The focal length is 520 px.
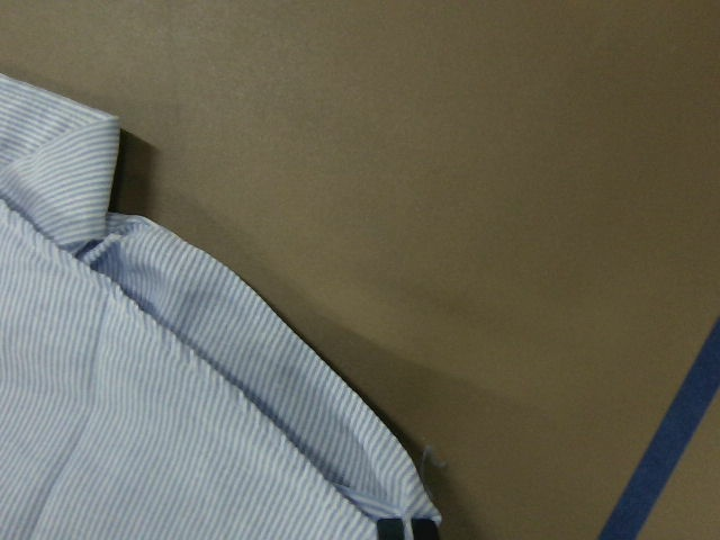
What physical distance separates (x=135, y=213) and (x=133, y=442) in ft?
0.289

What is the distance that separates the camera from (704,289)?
0.166m

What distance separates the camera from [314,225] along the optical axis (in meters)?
0.193

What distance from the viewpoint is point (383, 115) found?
191 millimetres

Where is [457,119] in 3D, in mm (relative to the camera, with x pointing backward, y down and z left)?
(-185, -53, -34)

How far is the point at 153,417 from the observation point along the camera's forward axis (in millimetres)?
189

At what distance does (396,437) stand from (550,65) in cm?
14.0

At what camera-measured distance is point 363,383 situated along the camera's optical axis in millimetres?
186

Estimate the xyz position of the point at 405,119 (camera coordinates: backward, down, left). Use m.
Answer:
(-0.189, -0.054, -0.016)

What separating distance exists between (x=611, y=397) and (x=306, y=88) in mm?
153

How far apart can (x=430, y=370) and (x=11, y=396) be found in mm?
164

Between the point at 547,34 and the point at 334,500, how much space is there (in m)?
0.173

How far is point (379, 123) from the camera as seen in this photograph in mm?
191

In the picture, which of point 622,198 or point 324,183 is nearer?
point 622,198

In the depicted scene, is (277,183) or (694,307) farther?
(277,183)

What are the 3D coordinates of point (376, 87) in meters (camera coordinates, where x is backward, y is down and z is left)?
(-0.192, -0.067, -0.005)

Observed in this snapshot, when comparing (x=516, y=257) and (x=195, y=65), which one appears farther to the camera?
(x=195, y=65)

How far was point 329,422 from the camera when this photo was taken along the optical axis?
0.586ft

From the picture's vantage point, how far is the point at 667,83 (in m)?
0.172

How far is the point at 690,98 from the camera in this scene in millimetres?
171
